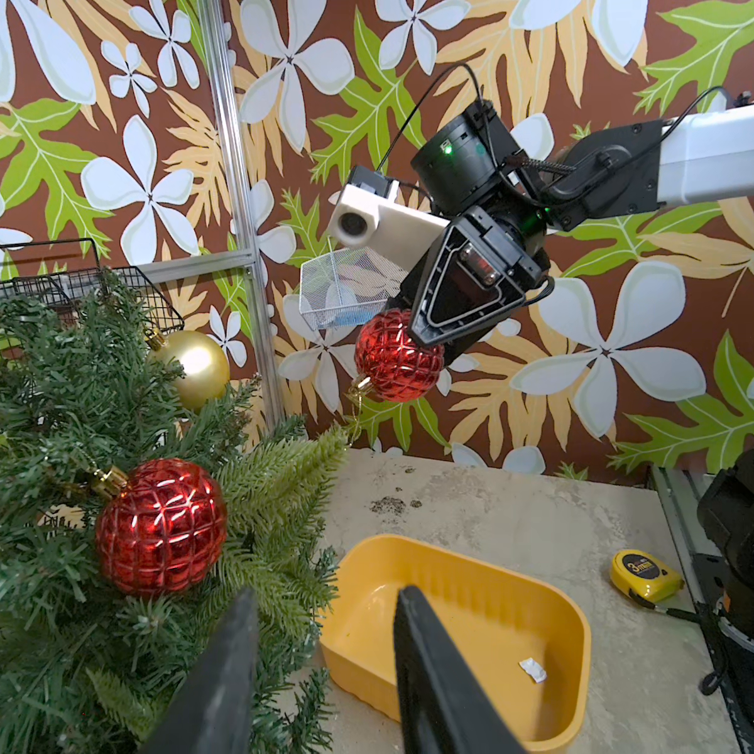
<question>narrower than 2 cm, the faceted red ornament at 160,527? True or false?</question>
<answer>False</answer>
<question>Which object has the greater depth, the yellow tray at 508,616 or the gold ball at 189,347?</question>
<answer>yellow tray</answer>
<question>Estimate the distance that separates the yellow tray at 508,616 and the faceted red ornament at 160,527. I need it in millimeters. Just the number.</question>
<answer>426</answer>
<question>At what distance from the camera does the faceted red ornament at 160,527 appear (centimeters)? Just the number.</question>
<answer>17</answer>
